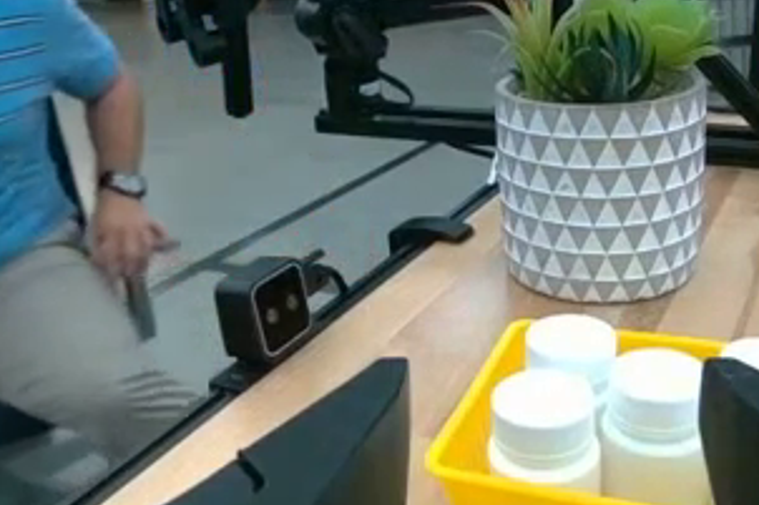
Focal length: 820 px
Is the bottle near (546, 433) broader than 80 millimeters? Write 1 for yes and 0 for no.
0

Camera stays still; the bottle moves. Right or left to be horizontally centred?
Left

